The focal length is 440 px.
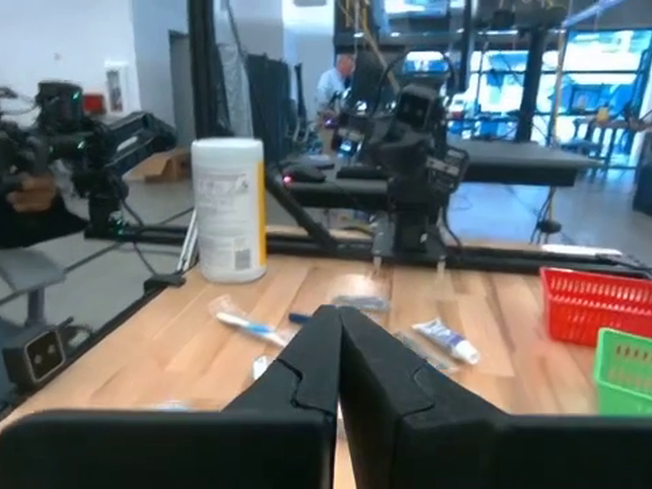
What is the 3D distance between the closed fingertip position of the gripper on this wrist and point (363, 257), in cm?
67.4

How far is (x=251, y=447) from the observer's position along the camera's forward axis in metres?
0.03

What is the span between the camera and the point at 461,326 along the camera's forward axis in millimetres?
567

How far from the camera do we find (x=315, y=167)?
4.181 feet

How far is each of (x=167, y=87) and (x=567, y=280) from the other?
16.108 ft

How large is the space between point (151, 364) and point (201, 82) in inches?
19.08

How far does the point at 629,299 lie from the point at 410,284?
283 mm

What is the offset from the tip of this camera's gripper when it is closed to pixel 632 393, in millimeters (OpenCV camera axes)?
(238, 99, 250)

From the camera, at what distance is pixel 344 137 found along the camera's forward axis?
24.05 inches

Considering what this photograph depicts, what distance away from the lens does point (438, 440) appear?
50 mm

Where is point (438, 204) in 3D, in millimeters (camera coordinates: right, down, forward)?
(184, -66, 741)

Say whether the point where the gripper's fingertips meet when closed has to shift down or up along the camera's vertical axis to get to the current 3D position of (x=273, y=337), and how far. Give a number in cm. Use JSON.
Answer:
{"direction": "down", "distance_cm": 8.9}

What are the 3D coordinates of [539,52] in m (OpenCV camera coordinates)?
(0.667, -0.601, 1.410)

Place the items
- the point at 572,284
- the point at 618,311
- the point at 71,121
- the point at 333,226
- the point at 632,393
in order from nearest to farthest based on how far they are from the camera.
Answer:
1. the point at 632,393
2. the point at 618,311
3. the point at 572,284
4. the point at 71,121
5. the point at 333,226

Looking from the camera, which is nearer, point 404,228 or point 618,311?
point 618,311

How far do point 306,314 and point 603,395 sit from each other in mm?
319

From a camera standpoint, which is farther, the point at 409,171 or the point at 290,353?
the point at 409,171

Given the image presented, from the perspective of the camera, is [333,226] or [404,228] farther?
[333,226]

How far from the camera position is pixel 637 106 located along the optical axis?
4.31 m

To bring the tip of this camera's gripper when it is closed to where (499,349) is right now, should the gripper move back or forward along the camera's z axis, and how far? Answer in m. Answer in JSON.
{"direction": "forward", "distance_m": 0.411}

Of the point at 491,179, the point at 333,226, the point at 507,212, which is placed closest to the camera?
the point at 333,226

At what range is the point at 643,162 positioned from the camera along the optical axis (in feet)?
14.04

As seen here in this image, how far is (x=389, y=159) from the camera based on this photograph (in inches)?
21.09

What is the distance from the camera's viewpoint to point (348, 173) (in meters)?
1.18

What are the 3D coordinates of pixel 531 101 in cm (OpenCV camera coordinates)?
(66.9, -46.7, 147.0)

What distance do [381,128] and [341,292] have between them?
24.0 cm

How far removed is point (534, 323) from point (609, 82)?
476.0cm
